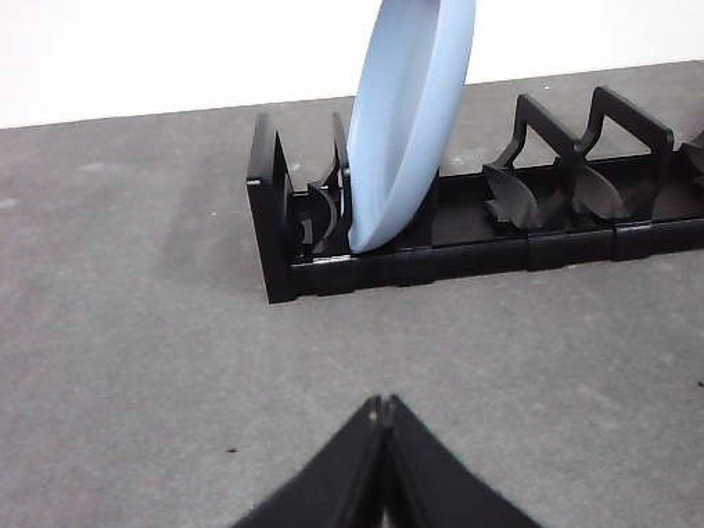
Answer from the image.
Depth reading at pixel <359, 366>, in centimeters?
32.0

Tell me the distance between the camera and pixel <178, 128>. (in centimeters)
68.0

Tell me the distance between the camera and pixel <71, 20>. (in centimeters)
68.2

Compare the depth of pixel <31, 423> and pixel <36, 36>. Which is farther?
pixel <36, 36>

How far does the camera sit from pixel <283, 69>, in centimeters?
72.1

Depth to pixel <193, 259>, please. (in centimeters)
43.3

Could you tell me how far apart pixel <36, 36> and pixel <31, 423> really are, in centimeters?
52.5

